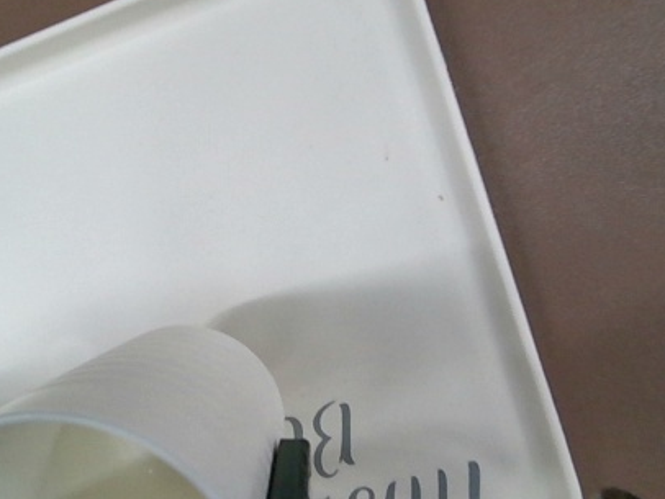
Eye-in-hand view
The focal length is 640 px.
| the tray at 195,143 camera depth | 21.3 cm |
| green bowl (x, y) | can't see any green bowl |
